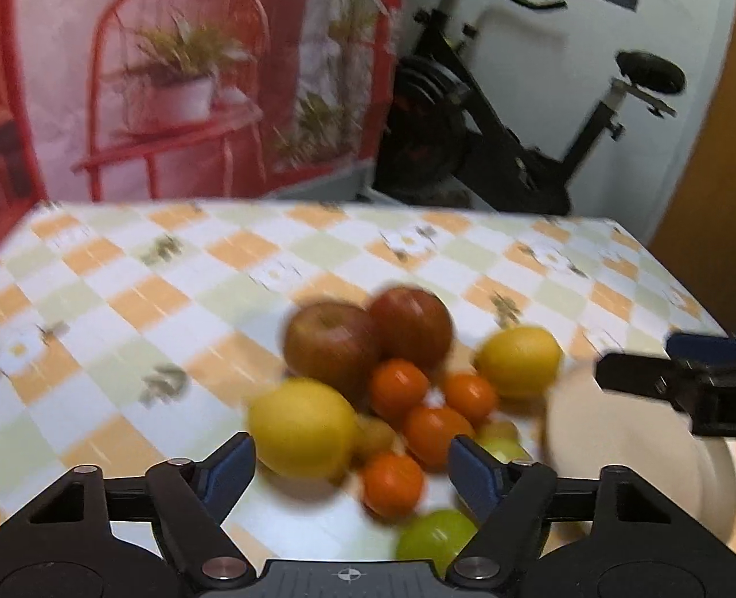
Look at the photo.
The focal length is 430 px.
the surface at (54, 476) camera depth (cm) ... 19.7
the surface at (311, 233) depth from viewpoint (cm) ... 44.8
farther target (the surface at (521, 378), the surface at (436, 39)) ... surface at (436, 39)
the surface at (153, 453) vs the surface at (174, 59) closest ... surface at (153, 453)
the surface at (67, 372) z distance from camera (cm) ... 25.9
